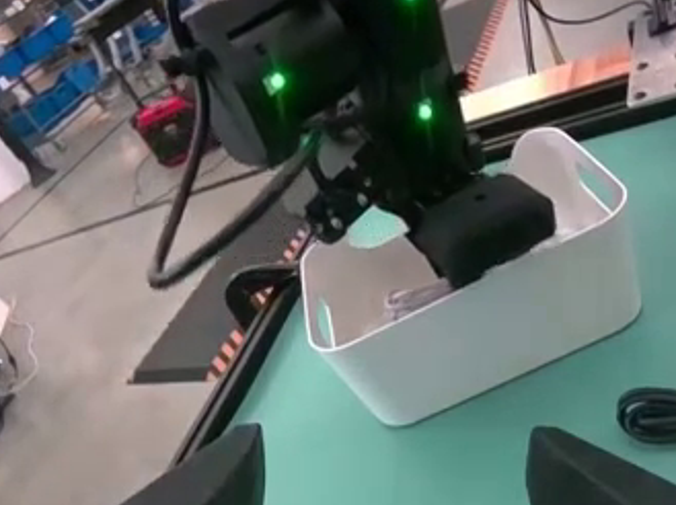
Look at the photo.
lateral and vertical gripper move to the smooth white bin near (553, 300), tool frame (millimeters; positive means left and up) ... (-108, -52)
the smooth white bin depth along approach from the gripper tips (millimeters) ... 257
